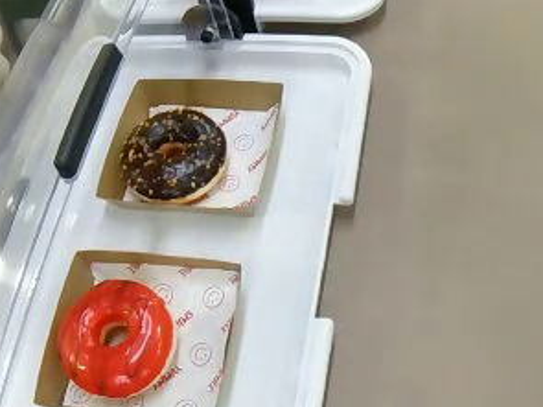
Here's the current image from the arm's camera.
Question: With respect to the red donut at pixel (x=116, y=306), what is the relative position of the chocolate donut at pixel (x=173, y=153) along the camera's left/right, up/down and forward/back axes? (Unit: inches) Count left and down and forward as positive.
Answer: [-1.1, -4.9, +2.6]

Question: Do you think the chocolate donut at pixel (x=173, y=153) is narrow enough for the gripper fingers if they open to 5 in? True or false?
Answer: True

Question: Is the red donut at pixel (x=116, y=306) thinner than 8 in in width? True or false?
Answer: True

